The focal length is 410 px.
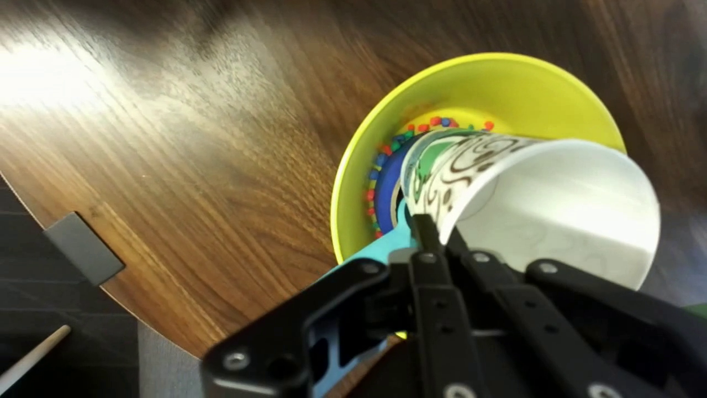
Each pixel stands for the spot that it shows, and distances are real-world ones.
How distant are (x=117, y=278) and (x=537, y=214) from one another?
275 mm

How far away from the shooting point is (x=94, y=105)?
0.258m

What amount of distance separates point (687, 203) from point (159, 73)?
15.90 inches

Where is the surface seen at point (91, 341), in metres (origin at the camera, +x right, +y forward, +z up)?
(-0.834, 1.277, -0.442)

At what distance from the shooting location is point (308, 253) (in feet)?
0.970

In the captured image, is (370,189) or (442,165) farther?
(370,189)

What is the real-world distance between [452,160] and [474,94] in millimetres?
98

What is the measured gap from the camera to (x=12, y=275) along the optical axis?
1190 millimetres

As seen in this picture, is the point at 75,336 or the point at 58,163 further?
the point at 75,336

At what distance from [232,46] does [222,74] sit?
0.019m

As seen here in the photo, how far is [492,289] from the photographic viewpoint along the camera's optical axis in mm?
105

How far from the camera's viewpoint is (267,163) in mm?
278

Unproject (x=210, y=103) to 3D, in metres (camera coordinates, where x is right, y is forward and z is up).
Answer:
(-0.095, 0.265, 0.064)

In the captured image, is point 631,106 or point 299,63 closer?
point 299,63

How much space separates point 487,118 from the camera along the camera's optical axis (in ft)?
0.931

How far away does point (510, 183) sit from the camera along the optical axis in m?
0.214

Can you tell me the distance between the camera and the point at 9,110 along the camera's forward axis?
254mm

